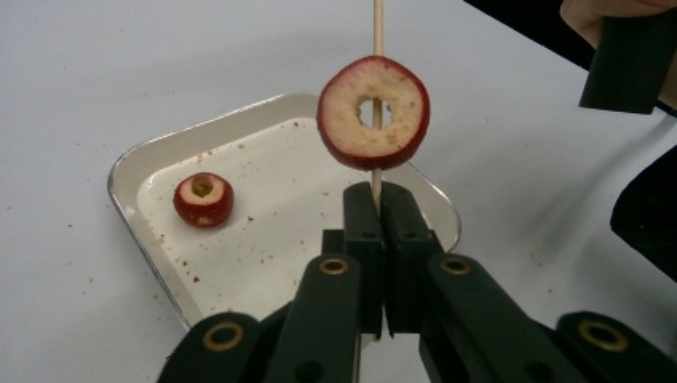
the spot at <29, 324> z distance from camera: 143 millimeters.
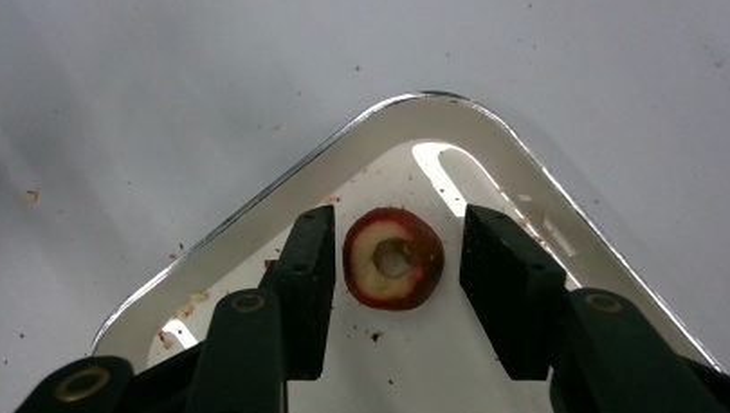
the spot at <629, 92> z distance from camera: 120 millimeters.
